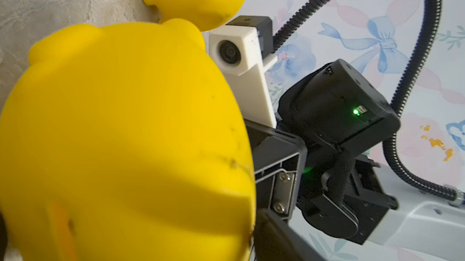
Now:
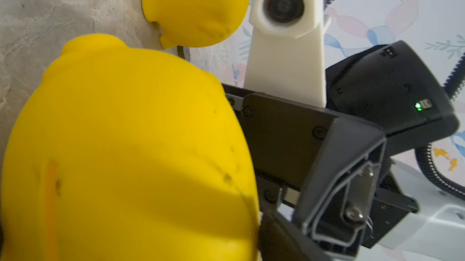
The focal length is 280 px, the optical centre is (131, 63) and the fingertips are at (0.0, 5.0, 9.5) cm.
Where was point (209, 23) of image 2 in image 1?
[208, 7]
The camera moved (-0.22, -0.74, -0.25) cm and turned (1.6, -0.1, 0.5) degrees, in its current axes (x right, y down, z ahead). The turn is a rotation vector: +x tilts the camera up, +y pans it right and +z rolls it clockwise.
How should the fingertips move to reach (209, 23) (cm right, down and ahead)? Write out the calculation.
Same point in image 1: (208, 7)
Lens distortion: small, but non-square pixels can throw off triangulation
Depth by eye: about 26.4 cm
Right of the camera: about 7.4 cm
Down from the camera: about -3.5 cm
From the fingertips = (right, down, depth) - fingertips = (7.4, -3.5, 26.4) - (0.0, 5.0, 9.5) = (7.4, -8.5, 16.9) cm
Is that point where the fingertips would close? no
